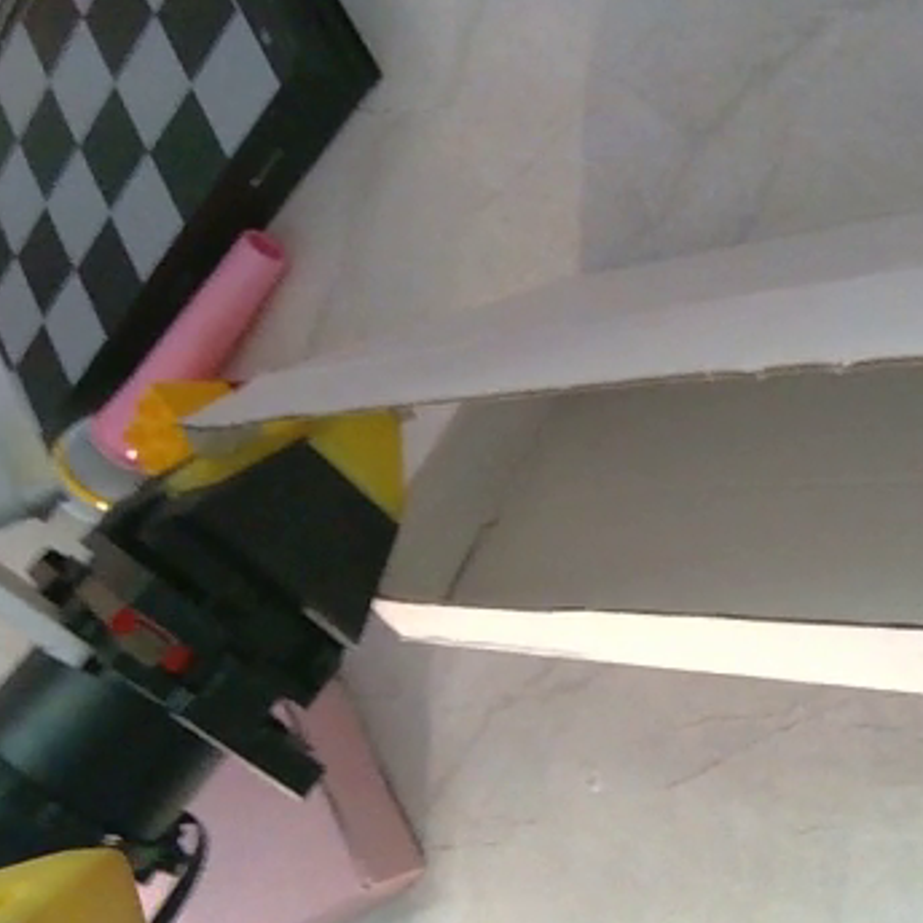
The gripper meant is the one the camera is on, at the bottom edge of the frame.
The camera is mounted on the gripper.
From the end effector fingertips to the pink tube at (213, 326) it is 42.8 centimetres.
From the end effector fingertips to the pink rectangular block at (296, 865) it is 39.3 centimetres.
From the end effector fingertips to the checkerboard at (170, 71) it is 44.5 centimetres.
